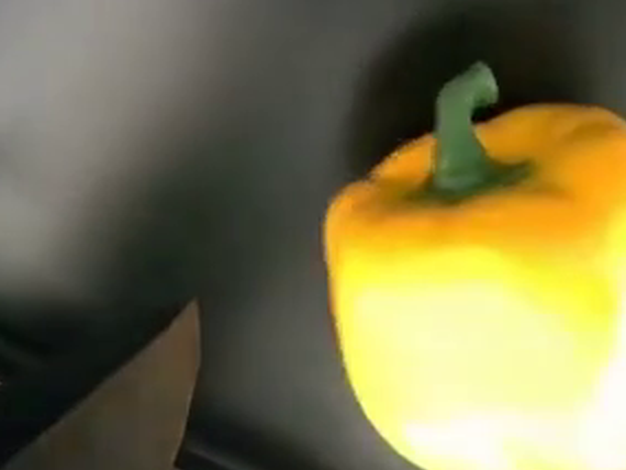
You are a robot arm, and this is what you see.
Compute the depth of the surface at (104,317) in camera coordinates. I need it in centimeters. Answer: I'd say 22.1 cm.
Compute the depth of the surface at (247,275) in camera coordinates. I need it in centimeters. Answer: I'd say 20.7 cm.
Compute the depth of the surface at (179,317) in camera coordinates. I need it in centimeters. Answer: I'd say 10.3 cm.
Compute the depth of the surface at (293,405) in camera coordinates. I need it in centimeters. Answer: I'd say 23.6 cm.
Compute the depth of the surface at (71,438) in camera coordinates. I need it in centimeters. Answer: I'd say 7.5 cm.
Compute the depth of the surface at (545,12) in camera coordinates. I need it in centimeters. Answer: I'd say 15.6 cm.
